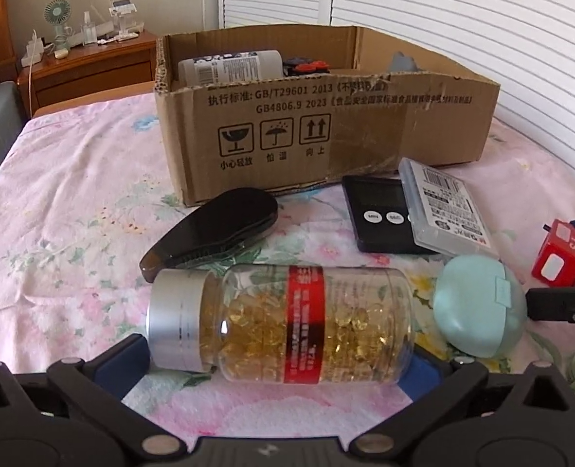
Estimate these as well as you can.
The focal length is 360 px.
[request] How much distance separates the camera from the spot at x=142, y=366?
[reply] The spot at x=142, y=366 is at a depth of 4.6 in.
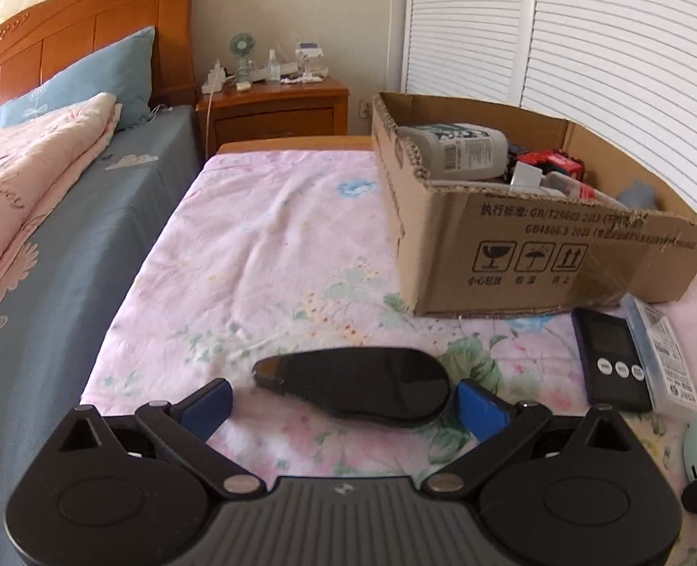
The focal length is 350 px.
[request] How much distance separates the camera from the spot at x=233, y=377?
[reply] The spot at x=233, y=377 is at a depth of 6.0 in.
